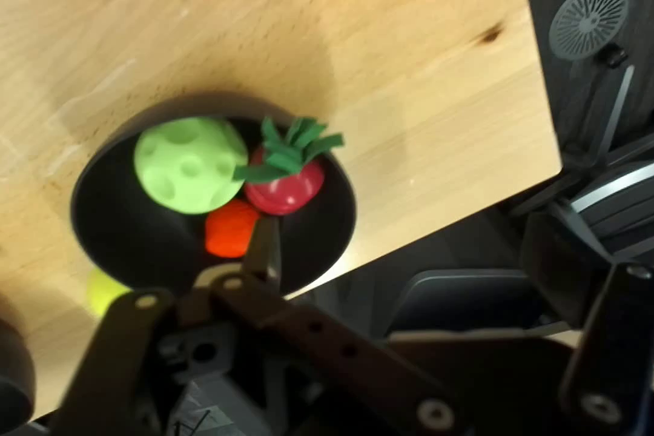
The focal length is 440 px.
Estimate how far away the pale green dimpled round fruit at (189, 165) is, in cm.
24.2
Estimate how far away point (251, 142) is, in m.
0.31
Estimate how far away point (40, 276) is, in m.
0.37
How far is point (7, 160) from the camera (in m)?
0.29
